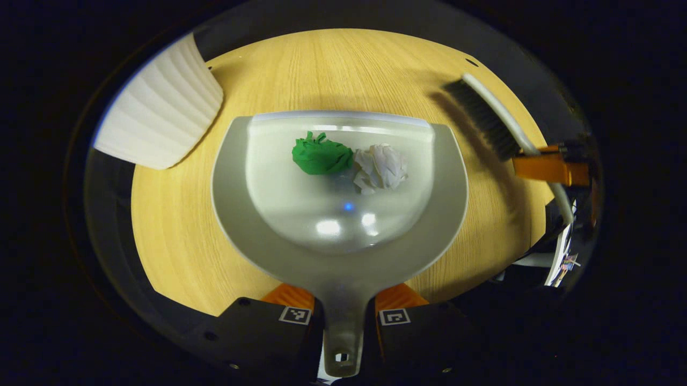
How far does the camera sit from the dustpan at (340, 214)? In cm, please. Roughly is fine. 15 centimetres.
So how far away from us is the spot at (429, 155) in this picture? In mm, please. 150 millimetres.
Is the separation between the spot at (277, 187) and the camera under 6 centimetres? No.
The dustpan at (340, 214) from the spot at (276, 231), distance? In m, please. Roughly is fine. 0.06 metres.
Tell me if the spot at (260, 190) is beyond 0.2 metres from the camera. No.
